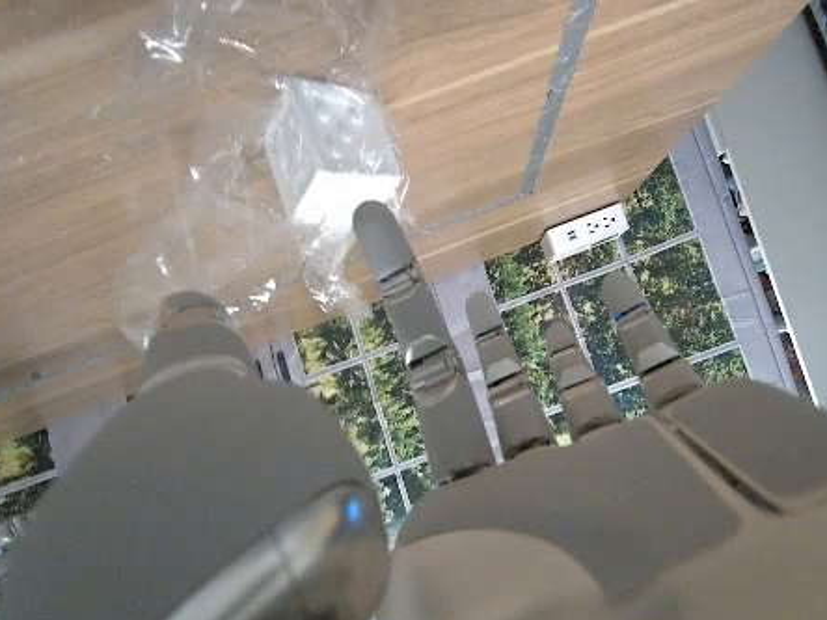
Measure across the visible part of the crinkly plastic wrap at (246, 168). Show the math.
Actual size ≈ 15.3 cm
Endpoints: (145, 173), (400, 161)
Size in pixels = sqrt((400 - 145)^2 + (173 - 161)^2) = 255 px
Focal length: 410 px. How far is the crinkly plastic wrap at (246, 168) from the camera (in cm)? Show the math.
Depth = focal length * actual size / size in pixels = 410 * 15.3 / 255 = 24.6 cm
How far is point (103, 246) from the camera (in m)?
0.30
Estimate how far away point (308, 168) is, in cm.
22.7
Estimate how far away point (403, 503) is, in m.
0.75
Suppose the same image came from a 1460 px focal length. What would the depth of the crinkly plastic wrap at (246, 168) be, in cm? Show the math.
Depth = focal length * actual size / size in pixels = 1460 * 15.3 / 255 = 87.6 cm
